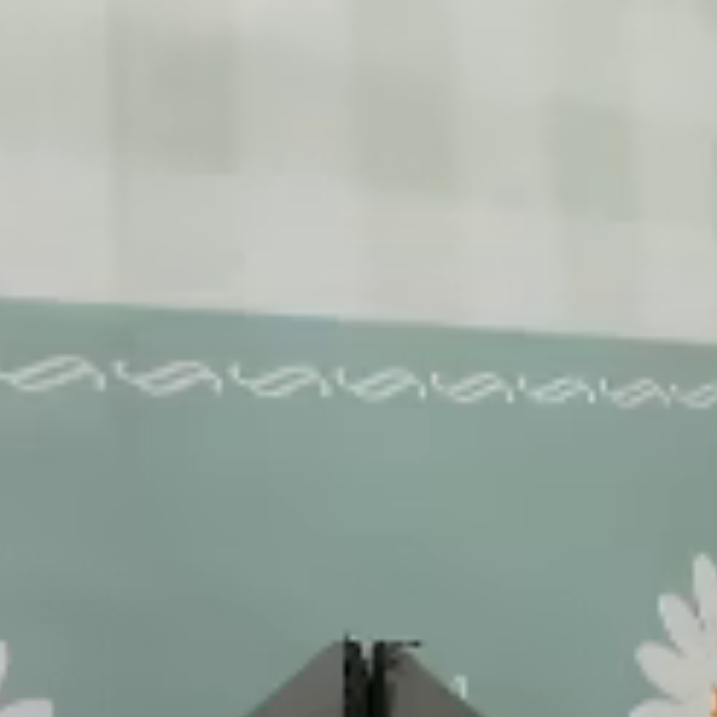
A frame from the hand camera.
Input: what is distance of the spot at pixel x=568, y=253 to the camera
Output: Roughly 0.468 metres.
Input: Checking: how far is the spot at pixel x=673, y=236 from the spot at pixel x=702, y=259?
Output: That's roughly 0.016 metres.
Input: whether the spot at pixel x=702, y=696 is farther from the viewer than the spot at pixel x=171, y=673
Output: Yes.
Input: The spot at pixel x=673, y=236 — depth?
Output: 0.497 metres from the camera.
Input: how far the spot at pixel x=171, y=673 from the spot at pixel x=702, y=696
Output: My estimate is 0.204 metres.
